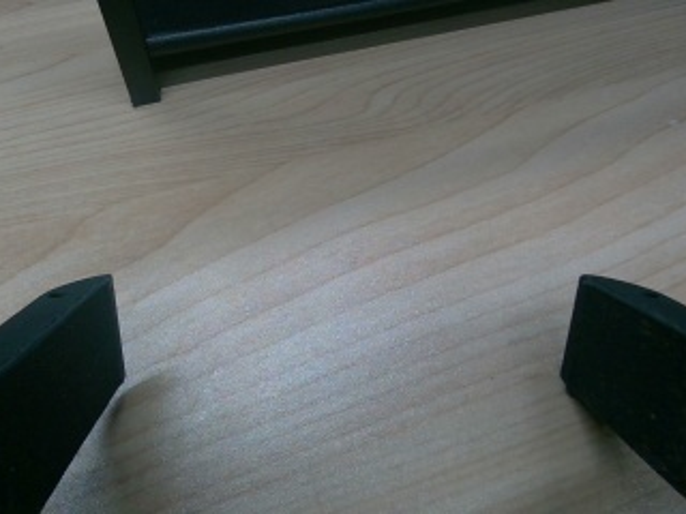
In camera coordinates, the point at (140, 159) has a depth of 4.9 inches.
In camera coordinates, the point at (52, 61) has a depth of 6.1 inches.
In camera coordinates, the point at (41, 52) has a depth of 6.2 inches.
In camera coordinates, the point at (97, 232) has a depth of 4.3 inches.
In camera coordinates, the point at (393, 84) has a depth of 6.0 inches.
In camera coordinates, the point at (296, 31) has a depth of 5.8 inches.
